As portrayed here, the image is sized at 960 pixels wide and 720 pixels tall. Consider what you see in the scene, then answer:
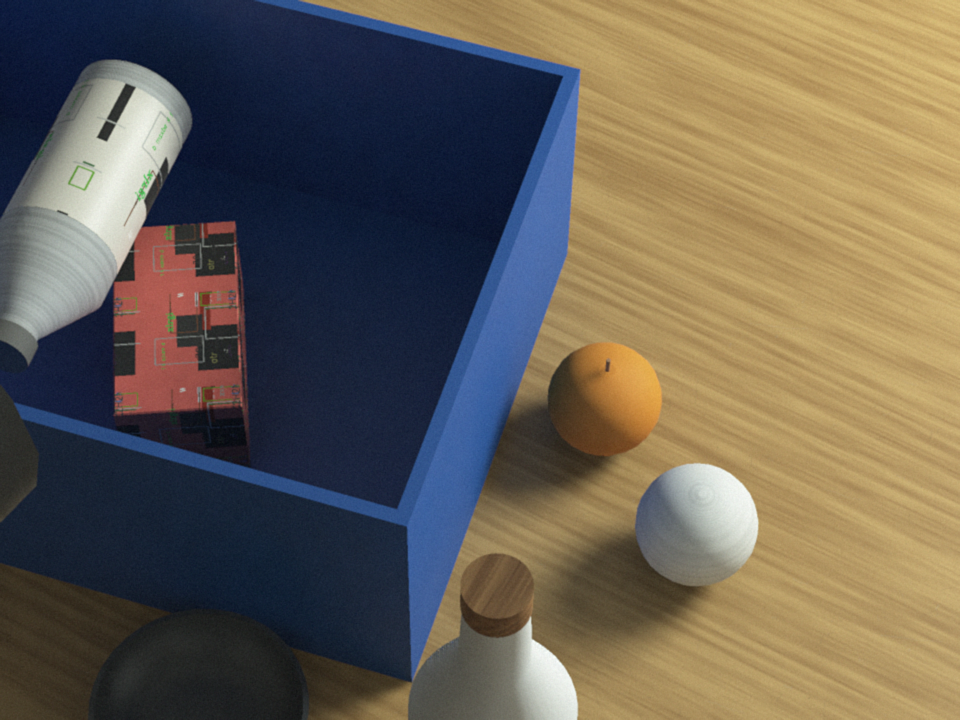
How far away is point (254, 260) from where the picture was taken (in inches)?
55.27

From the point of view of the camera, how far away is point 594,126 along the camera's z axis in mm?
1468

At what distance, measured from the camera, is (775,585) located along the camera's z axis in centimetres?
128.9

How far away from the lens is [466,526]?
1.300m

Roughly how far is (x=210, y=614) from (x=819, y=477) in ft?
1.160

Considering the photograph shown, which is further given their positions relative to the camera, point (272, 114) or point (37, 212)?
point (272, 114)

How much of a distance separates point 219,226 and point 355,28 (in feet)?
0.463

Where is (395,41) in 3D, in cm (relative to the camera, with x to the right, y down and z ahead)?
(-4.7, -17.6, 128.8)

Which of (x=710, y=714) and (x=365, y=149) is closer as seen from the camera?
(x=710, y=714)

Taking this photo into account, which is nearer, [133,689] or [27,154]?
[133,689]

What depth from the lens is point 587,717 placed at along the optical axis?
4.080 ft

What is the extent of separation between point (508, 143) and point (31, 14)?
0.293 m

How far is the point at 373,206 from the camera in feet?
4.664

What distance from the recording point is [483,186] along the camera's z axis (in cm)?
137.1

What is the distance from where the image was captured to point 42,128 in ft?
4.784

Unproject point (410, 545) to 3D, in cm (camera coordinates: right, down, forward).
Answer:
(-3.4, 9.0, 113.5)

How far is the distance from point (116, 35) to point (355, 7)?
211mm
